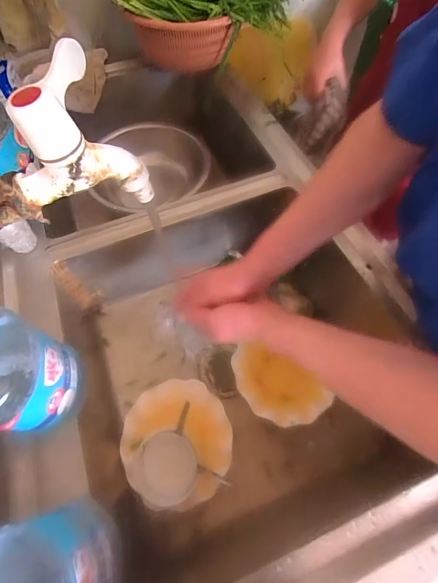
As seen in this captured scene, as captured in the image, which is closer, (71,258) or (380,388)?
(380,388)

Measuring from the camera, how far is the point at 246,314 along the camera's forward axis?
1.284 ft

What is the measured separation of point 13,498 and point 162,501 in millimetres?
229

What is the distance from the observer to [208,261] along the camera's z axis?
79.8cm

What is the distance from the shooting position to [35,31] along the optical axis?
501 millimetres

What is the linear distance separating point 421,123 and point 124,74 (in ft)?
2.62

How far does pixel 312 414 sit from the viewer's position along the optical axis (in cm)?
68.4

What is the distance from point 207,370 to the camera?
2.366 ft

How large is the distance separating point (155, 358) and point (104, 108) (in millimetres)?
711

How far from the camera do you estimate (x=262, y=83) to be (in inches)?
45.43

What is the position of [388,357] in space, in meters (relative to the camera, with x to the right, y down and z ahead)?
(0.159, 0.058, 0.332)

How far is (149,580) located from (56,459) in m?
0.23

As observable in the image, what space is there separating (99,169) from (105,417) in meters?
0.62

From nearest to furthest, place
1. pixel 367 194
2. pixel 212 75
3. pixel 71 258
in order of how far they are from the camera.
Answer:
pixel 367 194, pixel 71 258, pixel 212 75

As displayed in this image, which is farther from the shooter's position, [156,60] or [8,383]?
[156,60]

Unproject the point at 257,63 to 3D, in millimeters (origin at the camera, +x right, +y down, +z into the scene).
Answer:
(130, -831, 1061)

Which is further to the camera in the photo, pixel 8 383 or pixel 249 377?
pixel 249 377

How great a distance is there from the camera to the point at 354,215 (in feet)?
1.30

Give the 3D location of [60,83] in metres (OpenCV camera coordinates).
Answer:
(-0.085, -0.111, 0.149)

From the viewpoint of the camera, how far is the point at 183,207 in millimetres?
624

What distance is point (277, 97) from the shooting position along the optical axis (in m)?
1.23

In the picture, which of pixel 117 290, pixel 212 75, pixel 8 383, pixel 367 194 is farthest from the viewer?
pixel 212 75

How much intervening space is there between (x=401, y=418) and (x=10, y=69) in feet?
2.90
